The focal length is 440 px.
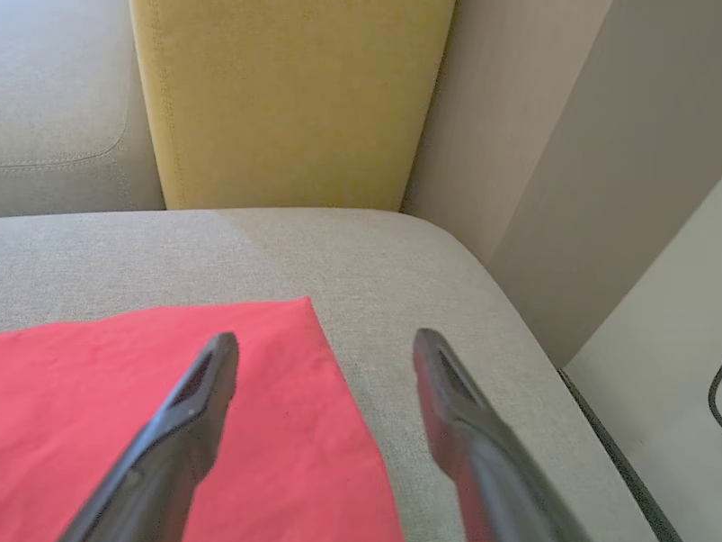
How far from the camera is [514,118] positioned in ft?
1.364

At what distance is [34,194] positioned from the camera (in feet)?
1.533

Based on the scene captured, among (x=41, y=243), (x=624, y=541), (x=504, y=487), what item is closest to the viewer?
(x=504, y=487)

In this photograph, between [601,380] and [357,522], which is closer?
[357,522]

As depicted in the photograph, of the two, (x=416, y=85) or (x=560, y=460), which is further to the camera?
(x=416, y=85)

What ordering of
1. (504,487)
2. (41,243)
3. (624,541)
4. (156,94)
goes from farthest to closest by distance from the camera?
1. (156,94)
2. (41,243)
3. (624,541)
4. (504,487)

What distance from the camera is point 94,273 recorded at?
0.301 meters

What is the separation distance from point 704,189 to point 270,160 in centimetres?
45.4

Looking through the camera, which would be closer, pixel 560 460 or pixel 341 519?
pixel 341 519

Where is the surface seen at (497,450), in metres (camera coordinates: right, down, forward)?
(0.022, 0.030, 0.073)

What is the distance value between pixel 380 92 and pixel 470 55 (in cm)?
9.1

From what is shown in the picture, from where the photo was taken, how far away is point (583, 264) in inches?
20.53

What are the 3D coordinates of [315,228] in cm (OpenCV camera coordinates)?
(-4.3, -4.0, 41.7)

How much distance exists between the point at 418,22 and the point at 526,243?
0.236 meters

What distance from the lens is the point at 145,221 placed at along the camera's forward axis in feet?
1.203

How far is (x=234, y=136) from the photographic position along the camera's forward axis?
0.457 m

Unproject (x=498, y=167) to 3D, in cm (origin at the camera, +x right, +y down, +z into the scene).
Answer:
(12.9, -9.7, 44.3)

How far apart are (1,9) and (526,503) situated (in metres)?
1.054

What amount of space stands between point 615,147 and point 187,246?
1.214ft

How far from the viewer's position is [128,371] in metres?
0.177

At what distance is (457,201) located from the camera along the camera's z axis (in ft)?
1.648

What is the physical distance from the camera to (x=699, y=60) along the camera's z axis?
1.189 ft

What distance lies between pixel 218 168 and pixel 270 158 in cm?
5.7
